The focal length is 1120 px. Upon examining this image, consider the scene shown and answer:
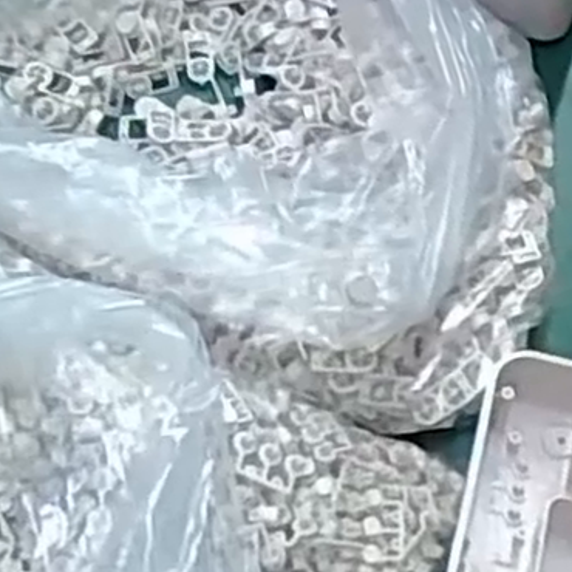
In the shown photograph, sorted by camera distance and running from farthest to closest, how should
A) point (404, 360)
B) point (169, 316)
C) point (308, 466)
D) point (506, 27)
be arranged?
point (506, 27) > point (404, 360) > point (308, 466) > point (169, 316)

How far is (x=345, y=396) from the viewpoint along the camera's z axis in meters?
0.41

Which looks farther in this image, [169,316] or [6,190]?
[6,190]

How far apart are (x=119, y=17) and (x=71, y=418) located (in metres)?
0.21

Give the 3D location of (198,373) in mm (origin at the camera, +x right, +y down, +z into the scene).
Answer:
(-24, 24, 320)

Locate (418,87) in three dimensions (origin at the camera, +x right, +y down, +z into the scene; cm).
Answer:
(5.3, -7.9, 44.3)

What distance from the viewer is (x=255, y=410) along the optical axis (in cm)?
37.9

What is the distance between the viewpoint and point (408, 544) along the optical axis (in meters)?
0.38

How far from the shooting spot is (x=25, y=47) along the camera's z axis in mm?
486

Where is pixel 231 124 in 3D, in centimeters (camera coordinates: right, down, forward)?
(-2.3, -6.9, 47.9)

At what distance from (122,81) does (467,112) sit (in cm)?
16.0

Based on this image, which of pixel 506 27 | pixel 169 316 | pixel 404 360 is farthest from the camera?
pixel 506 27

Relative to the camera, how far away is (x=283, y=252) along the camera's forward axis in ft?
1.27

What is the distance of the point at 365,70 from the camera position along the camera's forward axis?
455 mm

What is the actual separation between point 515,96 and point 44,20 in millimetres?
206

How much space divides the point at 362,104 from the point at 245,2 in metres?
0.09

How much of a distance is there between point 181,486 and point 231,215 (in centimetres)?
10.7

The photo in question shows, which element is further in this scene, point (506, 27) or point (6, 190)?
point (506, 27)

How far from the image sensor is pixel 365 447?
1.275 feet

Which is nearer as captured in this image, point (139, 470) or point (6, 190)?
point (139, 470)

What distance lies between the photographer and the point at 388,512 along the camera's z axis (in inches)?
14.91

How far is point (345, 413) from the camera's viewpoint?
40.8cm

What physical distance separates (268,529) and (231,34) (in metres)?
0.24
